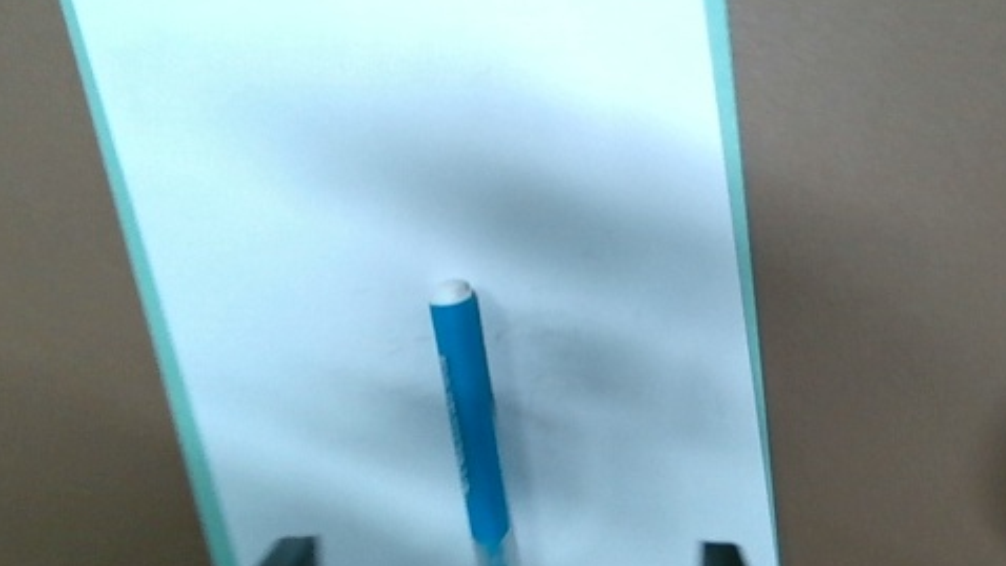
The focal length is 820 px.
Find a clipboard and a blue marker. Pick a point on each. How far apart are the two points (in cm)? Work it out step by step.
Clipboard: at (388, 66), depth ≈ 27.8 cm
Blue marker: at (453, 306), depth ≈ 28.2 cm
Gap across the image ≈ 8.5 cm
Depth gap = 28.2 − 27.8 = 0.4 cm
Distance = √(gap across the image² + depth gap²) = √(8.5² + 0.4²) = 8.5 cm
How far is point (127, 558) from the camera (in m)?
0.326
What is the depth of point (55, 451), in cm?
31.6
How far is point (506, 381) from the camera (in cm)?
30.2
